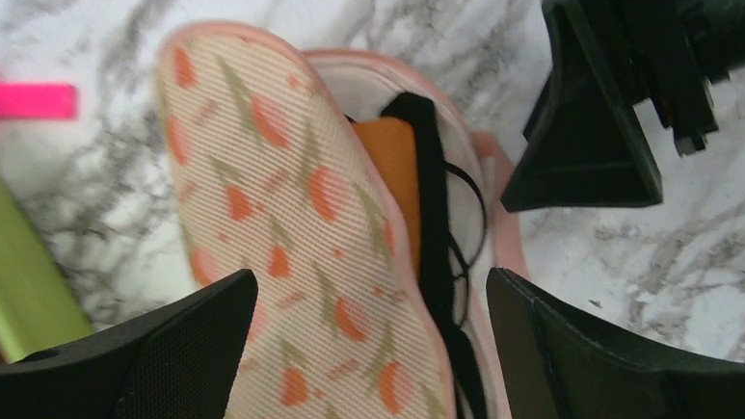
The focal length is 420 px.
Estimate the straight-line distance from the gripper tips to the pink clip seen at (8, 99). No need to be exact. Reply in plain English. About 338 millimetres straight-line.
